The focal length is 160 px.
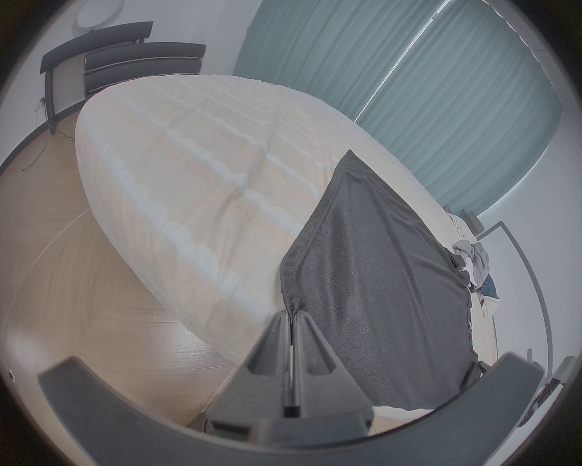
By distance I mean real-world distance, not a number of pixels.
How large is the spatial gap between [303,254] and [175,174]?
13.7 cm

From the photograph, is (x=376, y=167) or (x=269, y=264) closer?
(x=269, y=264)

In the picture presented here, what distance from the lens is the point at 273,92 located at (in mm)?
447

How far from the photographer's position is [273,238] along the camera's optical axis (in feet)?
0.433

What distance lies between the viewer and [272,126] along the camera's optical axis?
9.56 inches

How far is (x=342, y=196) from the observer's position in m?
0.221

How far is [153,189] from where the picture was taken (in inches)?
4.16

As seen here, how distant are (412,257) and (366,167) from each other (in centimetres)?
24.0

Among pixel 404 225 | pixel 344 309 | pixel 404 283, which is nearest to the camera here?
pixel 344 309

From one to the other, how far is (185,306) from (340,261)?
0.470 ft

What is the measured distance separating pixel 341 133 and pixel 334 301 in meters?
0.560

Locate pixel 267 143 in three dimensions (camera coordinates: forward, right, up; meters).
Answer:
(0.206, -0.032, 0.128)

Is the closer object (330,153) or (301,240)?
(301,240)

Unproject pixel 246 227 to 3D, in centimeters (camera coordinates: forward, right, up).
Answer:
(12.6, -3.5, 0.4)

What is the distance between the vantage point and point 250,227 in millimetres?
128

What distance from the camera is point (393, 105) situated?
103.0cm

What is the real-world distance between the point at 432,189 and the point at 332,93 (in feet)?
4.714

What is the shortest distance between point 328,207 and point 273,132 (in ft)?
0.531

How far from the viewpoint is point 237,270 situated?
0.108m

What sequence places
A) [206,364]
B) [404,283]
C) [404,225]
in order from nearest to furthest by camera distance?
1. [404,283]
2. [404,225]
3. [206,364]

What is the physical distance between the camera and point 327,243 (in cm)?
15.3

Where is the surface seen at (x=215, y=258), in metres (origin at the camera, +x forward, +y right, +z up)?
(0.105, -0.053, -0.018)

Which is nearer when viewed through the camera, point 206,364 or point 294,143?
point 294,143
